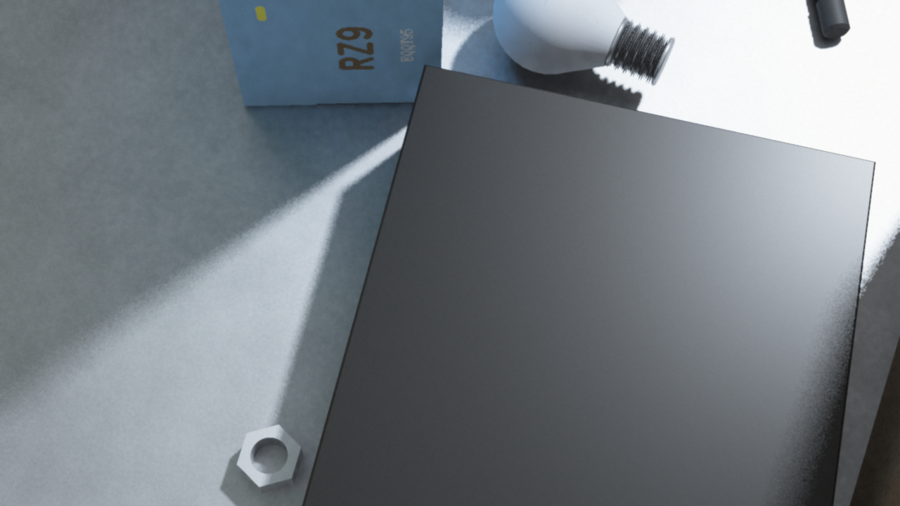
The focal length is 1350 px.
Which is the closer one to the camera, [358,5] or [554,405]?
[554,405]

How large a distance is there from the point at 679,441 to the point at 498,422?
4.7 centimetres

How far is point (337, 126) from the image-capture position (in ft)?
1.407

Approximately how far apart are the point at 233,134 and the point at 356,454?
0.423 feet

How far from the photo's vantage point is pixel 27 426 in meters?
0.390

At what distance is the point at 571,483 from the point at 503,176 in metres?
0.088

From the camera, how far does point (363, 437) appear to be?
347mm

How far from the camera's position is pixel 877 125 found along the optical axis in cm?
43.4

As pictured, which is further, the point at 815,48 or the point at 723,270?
the point at 815,48

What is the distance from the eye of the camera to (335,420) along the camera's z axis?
34.8 cm

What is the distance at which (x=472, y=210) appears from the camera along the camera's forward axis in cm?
37.2

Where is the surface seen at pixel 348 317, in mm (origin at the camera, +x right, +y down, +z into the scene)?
(-31, 19, 405)

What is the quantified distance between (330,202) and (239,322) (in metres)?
0.047

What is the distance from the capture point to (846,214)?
1.227ft

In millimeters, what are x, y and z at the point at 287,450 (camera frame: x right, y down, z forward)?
(-46, 56, 380)

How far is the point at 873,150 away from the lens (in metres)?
0.430

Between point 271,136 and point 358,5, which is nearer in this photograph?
point 358,5
